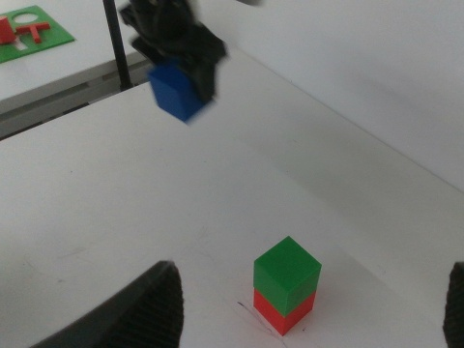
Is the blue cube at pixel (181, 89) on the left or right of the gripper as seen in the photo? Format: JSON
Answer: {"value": "left"}
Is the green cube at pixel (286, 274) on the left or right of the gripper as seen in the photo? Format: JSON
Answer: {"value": "left"}
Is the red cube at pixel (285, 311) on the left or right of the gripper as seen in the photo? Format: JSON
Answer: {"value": "left"}
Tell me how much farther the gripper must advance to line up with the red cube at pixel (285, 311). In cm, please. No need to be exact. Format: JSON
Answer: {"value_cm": 27}
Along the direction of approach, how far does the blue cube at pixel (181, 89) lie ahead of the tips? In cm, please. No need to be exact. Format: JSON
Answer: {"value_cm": 33}
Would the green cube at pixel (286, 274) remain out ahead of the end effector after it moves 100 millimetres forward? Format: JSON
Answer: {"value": true}
